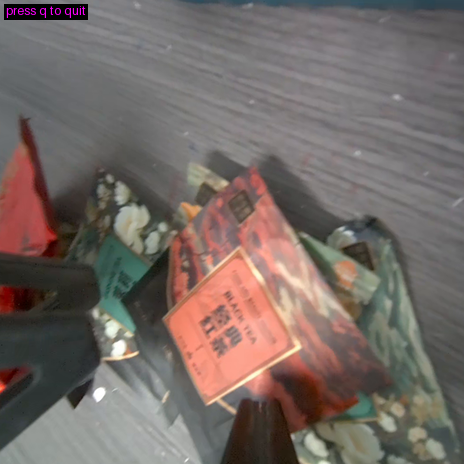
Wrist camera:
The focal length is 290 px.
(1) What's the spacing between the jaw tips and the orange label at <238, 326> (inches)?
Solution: Approximately 1.1 in
